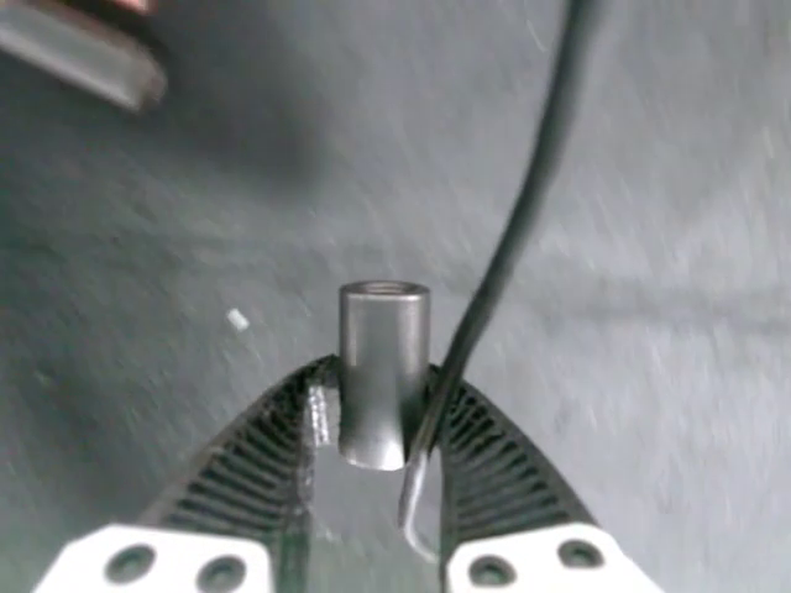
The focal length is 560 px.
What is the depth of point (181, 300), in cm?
18.3
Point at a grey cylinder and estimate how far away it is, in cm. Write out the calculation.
Pixel: (386, 315)
Endpoints: (340, 374), (427, 376)
Apparent size = √((427 − 340)² + (376 − 374)²) = 87 px
Actual size ≈ 1.8 cm
Distance = focal length × actual size ÷ apparent size = 560 × 1.8 ÷ 87 = 11.6 cm
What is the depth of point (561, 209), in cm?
16.3
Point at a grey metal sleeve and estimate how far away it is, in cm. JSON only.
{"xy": [83, 52], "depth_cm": 14.6}
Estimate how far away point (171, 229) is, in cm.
17.2
